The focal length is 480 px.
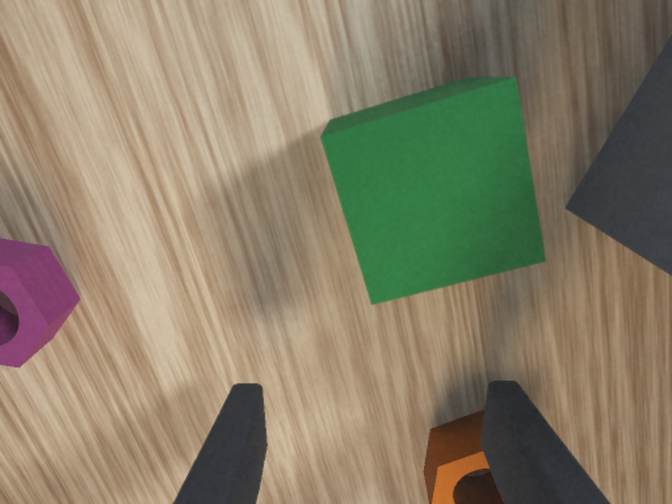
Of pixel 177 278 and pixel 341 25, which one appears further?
pixel 177 278

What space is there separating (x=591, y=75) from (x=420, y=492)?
145mm

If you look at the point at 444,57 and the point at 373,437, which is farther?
the point at 373,437

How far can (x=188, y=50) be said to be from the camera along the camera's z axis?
12.3 cm

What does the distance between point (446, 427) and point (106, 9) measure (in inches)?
6.17

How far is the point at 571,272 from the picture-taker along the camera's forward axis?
0.14 m

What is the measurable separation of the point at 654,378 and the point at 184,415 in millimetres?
154

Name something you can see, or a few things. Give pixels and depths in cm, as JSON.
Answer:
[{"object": "block", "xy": [436, 187], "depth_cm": 9.5}, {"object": "nut", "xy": [456, 460], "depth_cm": 14.5}]

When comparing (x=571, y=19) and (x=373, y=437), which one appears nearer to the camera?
(x=571, y=19)

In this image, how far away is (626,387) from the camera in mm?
154

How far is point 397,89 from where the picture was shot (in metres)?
0.12

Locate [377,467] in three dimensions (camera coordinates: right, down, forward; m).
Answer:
(0.015, 0.076, 0.169)

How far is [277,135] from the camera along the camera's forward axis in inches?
5.12

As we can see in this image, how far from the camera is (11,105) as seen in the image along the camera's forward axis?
0.13 metres

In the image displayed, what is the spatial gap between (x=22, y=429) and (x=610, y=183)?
7.92 inches

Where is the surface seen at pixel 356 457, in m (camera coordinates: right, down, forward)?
(0.007, 0.072, 0.167)

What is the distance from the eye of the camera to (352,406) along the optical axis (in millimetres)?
160

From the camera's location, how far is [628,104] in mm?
124
